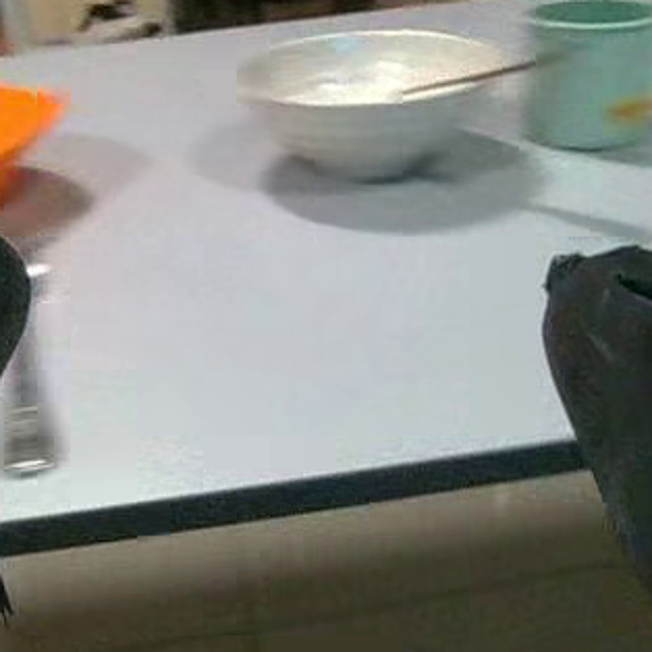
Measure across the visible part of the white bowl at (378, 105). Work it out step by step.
True size ≈ 12.1 cm
Edges: (252, 105), (474, 105)
Size in pixels = 474 − 252 = 222 px
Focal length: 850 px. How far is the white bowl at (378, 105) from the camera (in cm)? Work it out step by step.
Distance from the camera = focal length × true size / size in pixels = 850 × 12.1 / 222 = 46.3 cm
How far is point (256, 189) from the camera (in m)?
0.51
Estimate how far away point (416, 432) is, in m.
0.30
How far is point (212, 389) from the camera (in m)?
0.33
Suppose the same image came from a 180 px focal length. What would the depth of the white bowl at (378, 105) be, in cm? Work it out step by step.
Distance from the camera = focal length × true size / size in pixels = 180 × 12.1 / 222 = 9.8 cm
